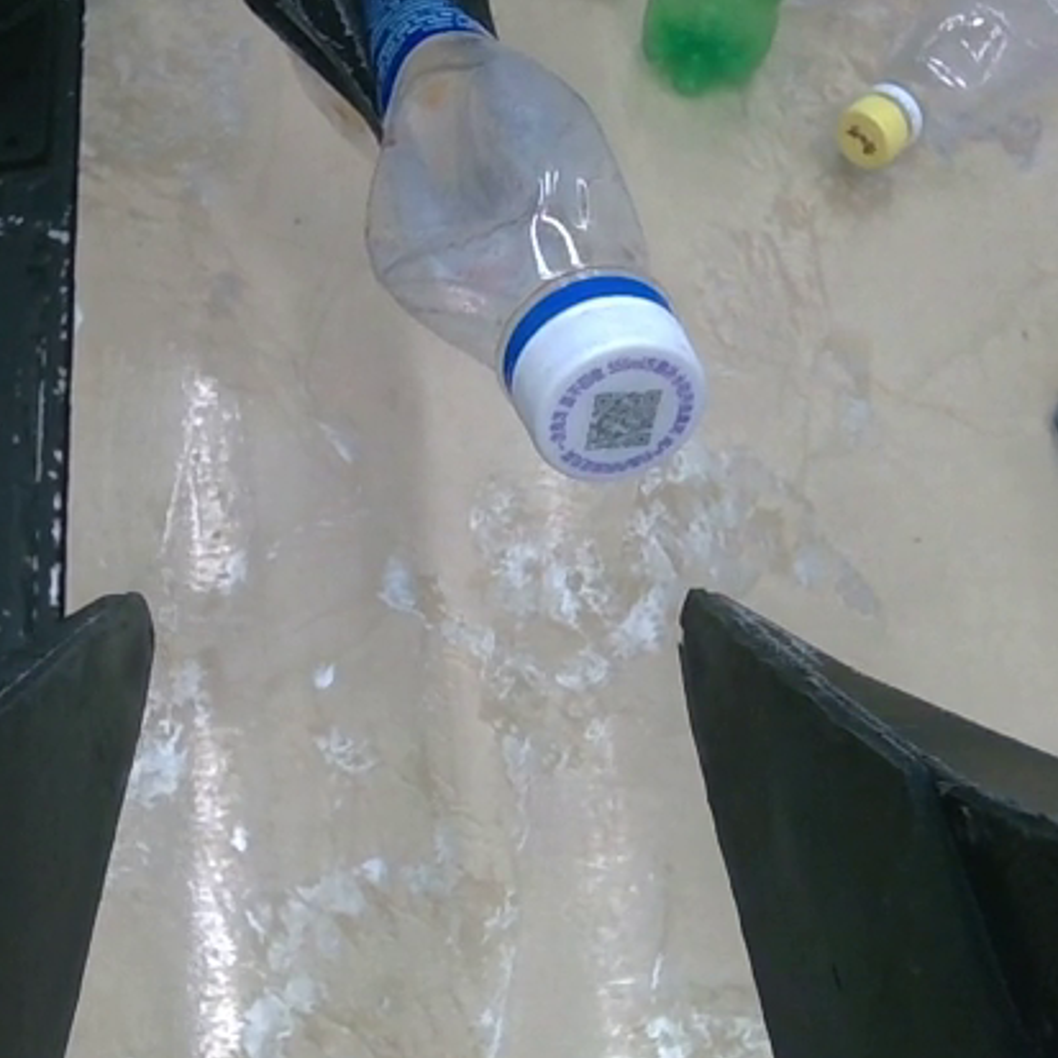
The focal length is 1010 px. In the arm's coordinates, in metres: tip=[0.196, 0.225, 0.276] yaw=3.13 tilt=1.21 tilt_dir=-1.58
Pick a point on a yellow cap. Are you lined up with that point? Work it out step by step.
Yellow cap: at (872, 137)
Where the gripper would land if lowered straight down: (432, 762)
Error right in the image ≈ 0.194 m
Error up in the image ≈ 0.259 m
Image right, in the arm's axes = (cos(yaw), sin(yaw)) = (cos(3.13), sin(3.13)) = (-1.000, 0.012)
Image up, in the arm's axes = (-sin(yaw), cos(yaw)) = (-0.012, -1.000)
Move = error right × image right + error up × image up = 0.194 × (-1.000, 0.012) + 0.259 × (-0.012, -1.000) = (-0.197, -0.257) m
Target = tip + move = (0.196, 0.225) + (-0.197, -0.257) = (-0.001, -0.032) m
Length of the move = √((-0.197)² + (-0.257)²) = 0.324 m
Lined up (within 0.02 m)? 0.324 ≥ 0.02, so no
